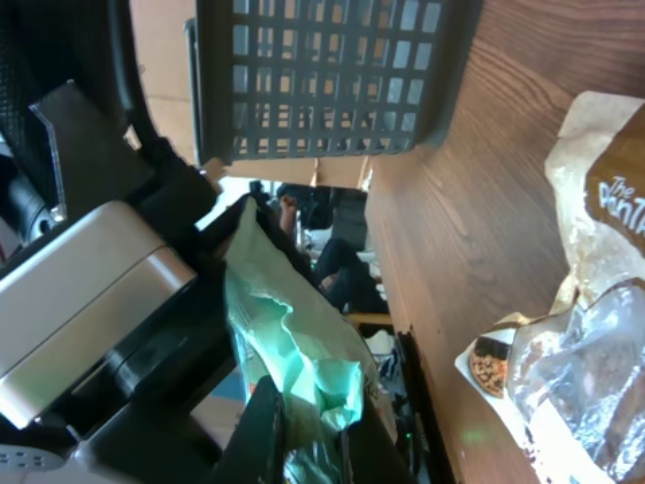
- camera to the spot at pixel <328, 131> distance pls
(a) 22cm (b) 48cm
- (b)
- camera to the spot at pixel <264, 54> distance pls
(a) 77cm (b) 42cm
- (b)
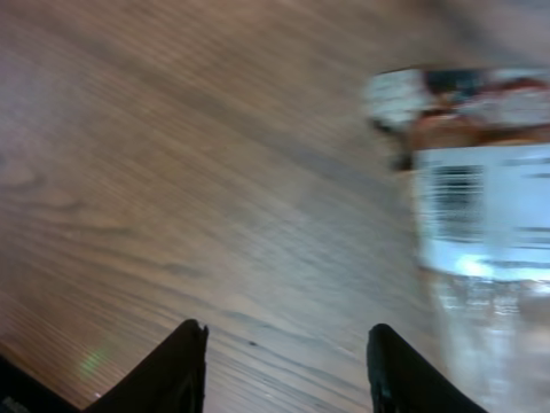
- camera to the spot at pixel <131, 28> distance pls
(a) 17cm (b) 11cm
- (a)
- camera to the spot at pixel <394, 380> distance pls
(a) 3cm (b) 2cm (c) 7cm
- (c)
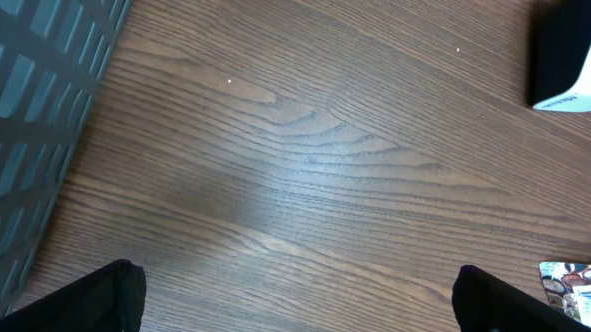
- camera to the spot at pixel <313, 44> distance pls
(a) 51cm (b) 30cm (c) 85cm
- (b)
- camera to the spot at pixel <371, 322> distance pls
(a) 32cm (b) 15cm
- (a)
